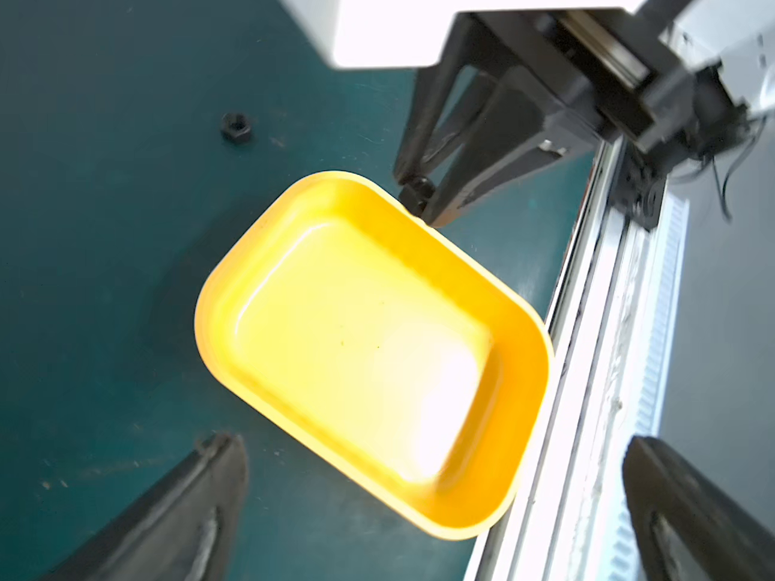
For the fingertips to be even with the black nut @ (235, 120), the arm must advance 0.292 meters.
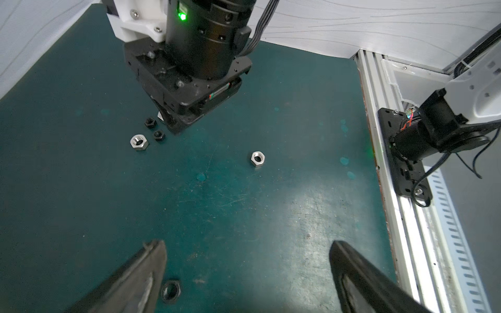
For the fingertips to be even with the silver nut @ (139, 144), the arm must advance 0.215 meters.
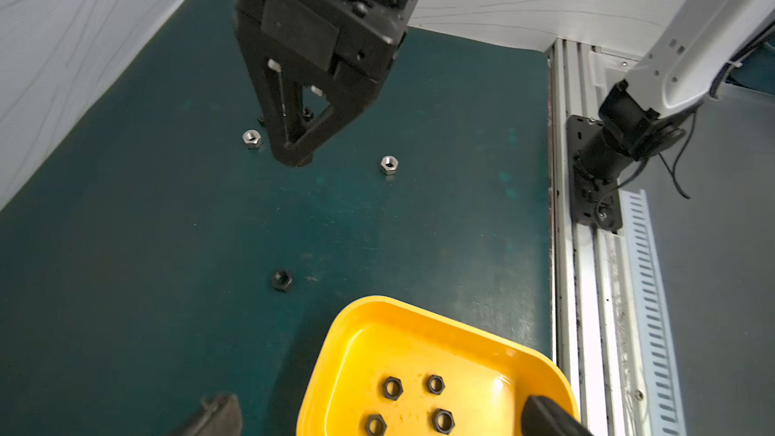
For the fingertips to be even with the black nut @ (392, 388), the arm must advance 0.166 meters.
